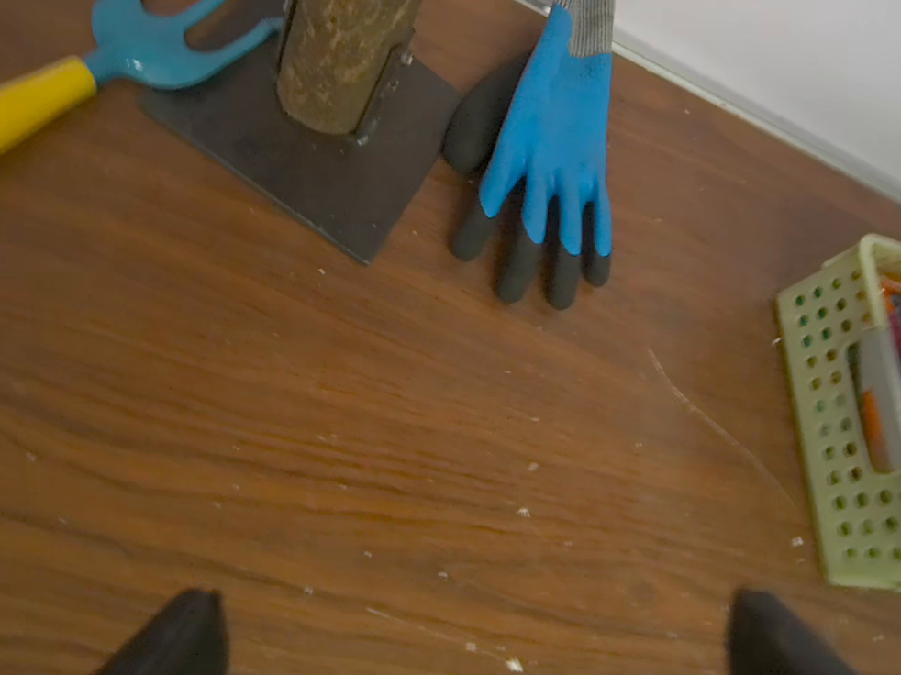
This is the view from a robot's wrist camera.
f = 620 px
To get my fingers lined up with the pale yellow-green perforated plastic basket at (873, 510), which way and how far do I move sideways, in inches? -> 9.7 inches to the right.
What is the projected distance from the fingertips to the pale yellow-green perforated plastic basket at (873, 510) along the approach direction, in inches? -> Roughly 8.1 inches.
